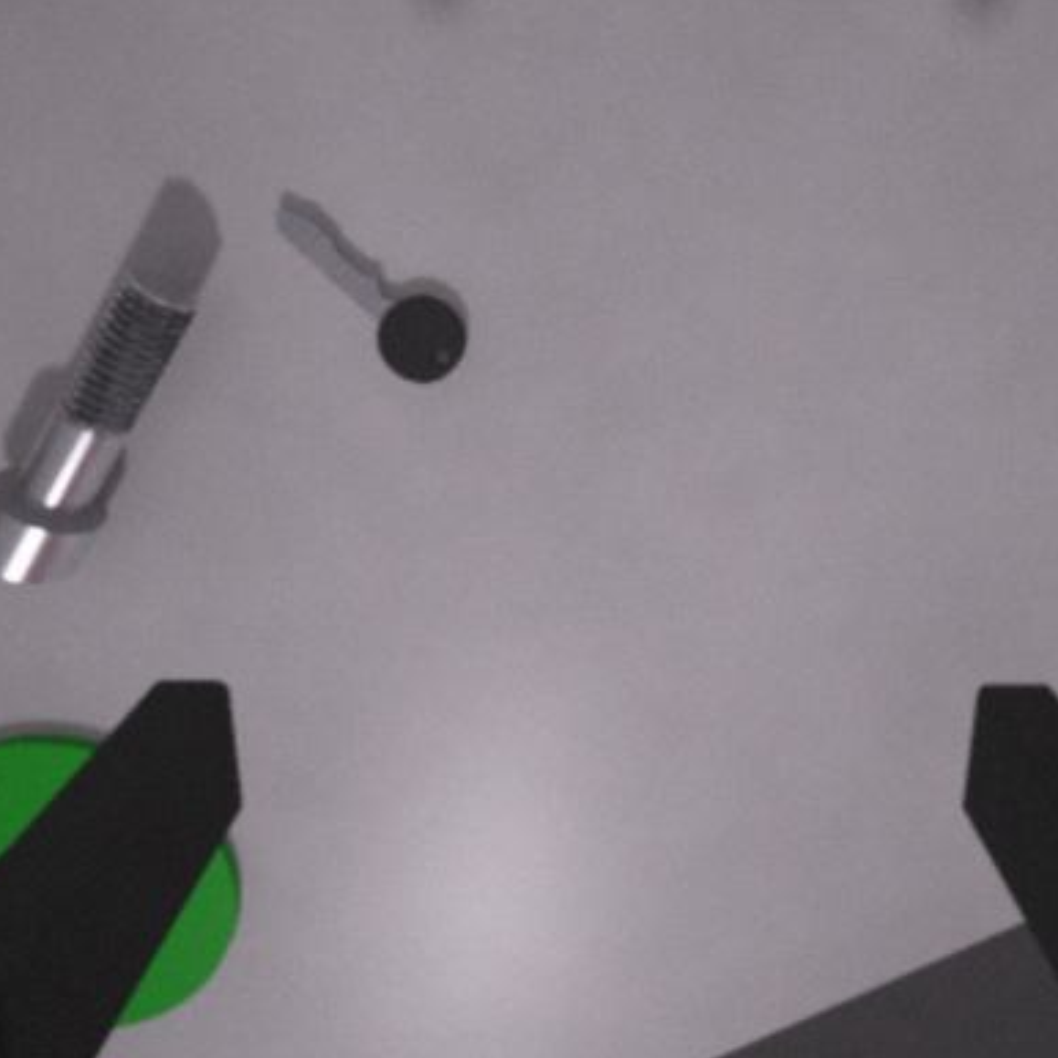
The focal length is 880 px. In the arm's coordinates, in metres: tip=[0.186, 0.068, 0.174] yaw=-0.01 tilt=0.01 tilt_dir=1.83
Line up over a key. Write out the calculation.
Key: pixel (398, 319)
Spot straight below the gripper: (608, 484)
Error right in the picture ≈ -0.047 m
Error up in the picture ≈ 0.041 m
Picture right, in the arm's axes = (cos(yaw), sin(yaw)) = (cos(-0.01), sin(-0.01)) = (1.000, -0.010)
Picture up, in the arm's axes = (-sin(yaw), cos(yaw)) = (0.010, 1.000)
Move = error right * picture right + error up * picture up = -0.047 * (1.000, -0.010) + 0.041 * (0.010, 1.000) = (-0.047, 0.041) m
Target = tip + move = (0.186, 0.068) + (-0.047, 0.041) = (0.139, 0.109) m
Distance to move = sqrt((-0.047)^2 + 0.041^2) = 0.062 m
Already lined up (within 0.02 m)? 0.062 >= 0.02, so no
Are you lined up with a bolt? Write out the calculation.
Bolt: pixel (80, 439)
Spot straight below the gripper: (608, 484)
Error right in the picture ≈ -0.113 m
Error up in the picture ≈ 0.016 m
Picture right, in the arm's axes = (cos(yaw), sin(yaw)) = (cos(-0.01), sin(-0.01)) = (1.000, -0.010)
Picture up, in the arm's axes = (-sin(yaw), cos(yaw)) = (0.010, 1.000)
Move = error right * picture right + error up * picture up = -0.113 * (1.000, -0.010) + 0.016 * (0.010, 1.000) = (-0.113, 0.017) m
Target = tip + move = (0.186, 0.068) + (-0.113, 0.017) = (0.073, 0.085) m
Distance to move = sqrt((-0.113)^2 + 0.017^2) = 0.114 m
Lined up (within 0.02 m)? 0.114 >= 0.02, so no
